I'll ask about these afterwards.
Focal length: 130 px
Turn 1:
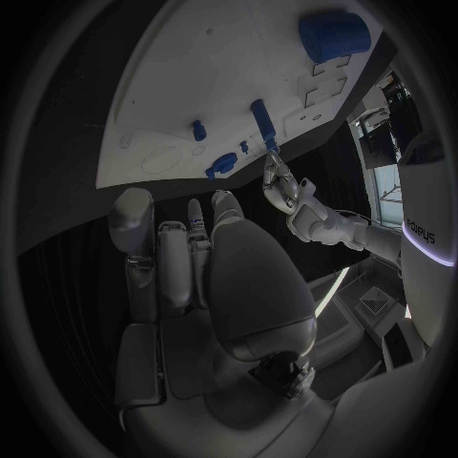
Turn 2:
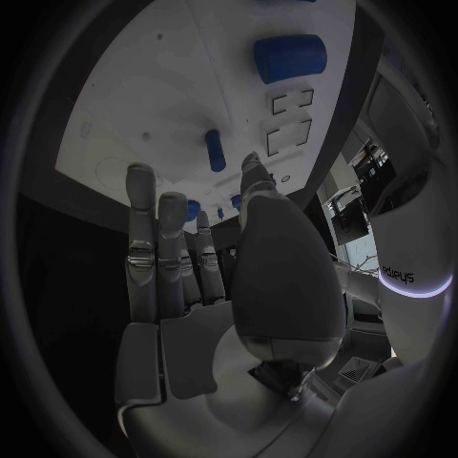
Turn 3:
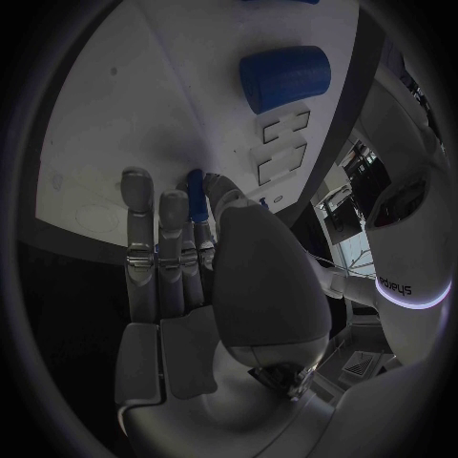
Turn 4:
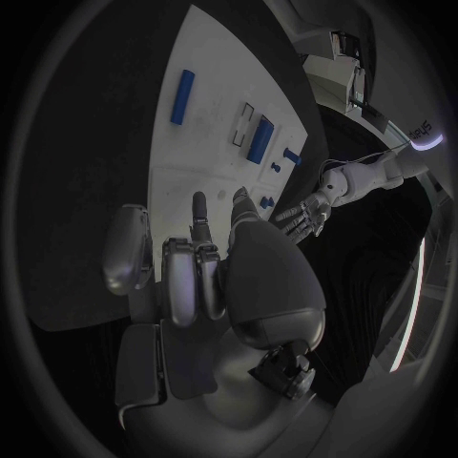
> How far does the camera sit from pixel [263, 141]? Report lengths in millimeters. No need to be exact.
194 mm
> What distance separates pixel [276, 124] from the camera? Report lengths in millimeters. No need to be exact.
228 mm
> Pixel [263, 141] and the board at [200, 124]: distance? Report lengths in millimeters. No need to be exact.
107 mm
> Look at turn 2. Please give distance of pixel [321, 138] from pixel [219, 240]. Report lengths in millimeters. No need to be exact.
476 mm
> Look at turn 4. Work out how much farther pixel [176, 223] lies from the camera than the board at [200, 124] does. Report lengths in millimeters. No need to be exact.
54 mm
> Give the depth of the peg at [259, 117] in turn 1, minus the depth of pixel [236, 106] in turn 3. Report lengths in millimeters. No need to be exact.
30 mm
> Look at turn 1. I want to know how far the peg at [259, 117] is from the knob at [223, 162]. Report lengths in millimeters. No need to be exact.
146 mm
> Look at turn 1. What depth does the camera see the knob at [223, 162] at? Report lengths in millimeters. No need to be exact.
256 mm
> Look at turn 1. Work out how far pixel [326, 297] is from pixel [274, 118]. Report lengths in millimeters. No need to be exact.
2215 mm
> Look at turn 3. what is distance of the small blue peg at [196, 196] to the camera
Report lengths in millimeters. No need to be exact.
108 mm
